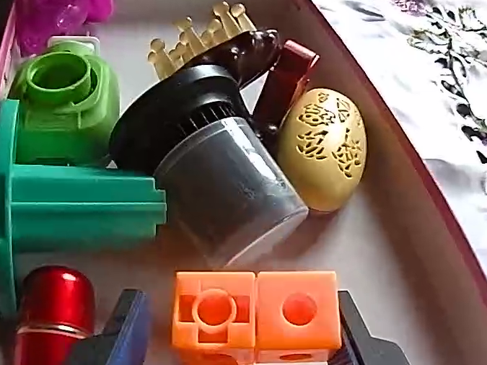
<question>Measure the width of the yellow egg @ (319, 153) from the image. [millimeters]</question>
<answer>41 millimeters</answer>
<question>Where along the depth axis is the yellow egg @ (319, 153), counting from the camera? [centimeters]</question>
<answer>18.5 centimeters</answer>
